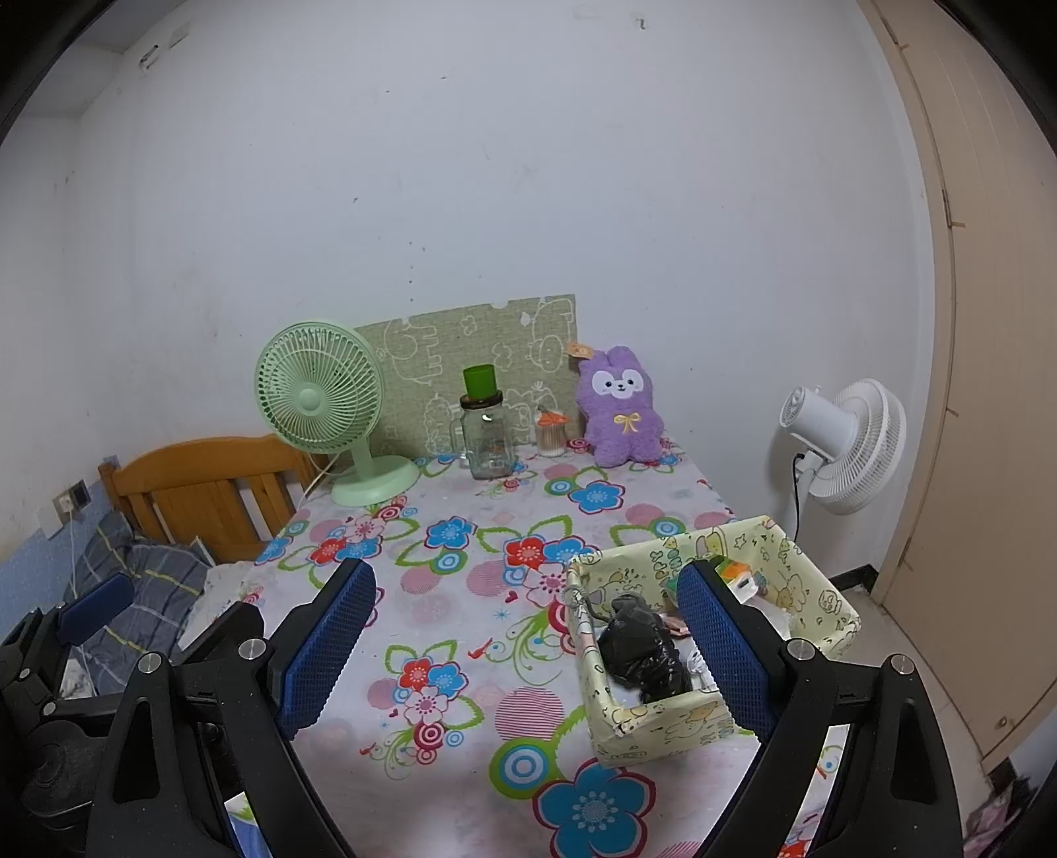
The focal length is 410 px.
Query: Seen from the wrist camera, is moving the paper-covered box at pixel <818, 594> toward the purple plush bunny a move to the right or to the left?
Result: Left
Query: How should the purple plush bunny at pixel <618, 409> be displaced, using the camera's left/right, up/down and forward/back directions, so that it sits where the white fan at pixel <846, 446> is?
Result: 0.469 meters right, then 0.060 meters down, then 0.053 meters back
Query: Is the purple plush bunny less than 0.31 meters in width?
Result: Yes
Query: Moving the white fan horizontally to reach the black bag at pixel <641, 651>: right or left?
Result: Left
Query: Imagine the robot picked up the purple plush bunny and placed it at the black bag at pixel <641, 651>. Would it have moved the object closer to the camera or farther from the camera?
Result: Closer
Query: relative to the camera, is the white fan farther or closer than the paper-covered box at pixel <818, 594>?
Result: Farther
